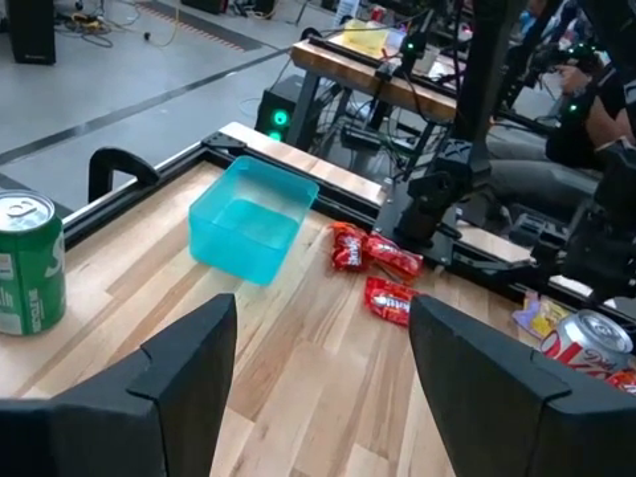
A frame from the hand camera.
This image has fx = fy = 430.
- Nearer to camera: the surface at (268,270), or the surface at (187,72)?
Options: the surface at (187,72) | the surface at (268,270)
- the surface at (268,270)
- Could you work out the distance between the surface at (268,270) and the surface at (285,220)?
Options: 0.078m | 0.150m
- 0.150m
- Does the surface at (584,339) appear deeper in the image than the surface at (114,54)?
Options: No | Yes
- No
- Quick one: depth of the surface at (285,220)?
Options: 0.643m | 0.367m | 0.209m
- 0.643m
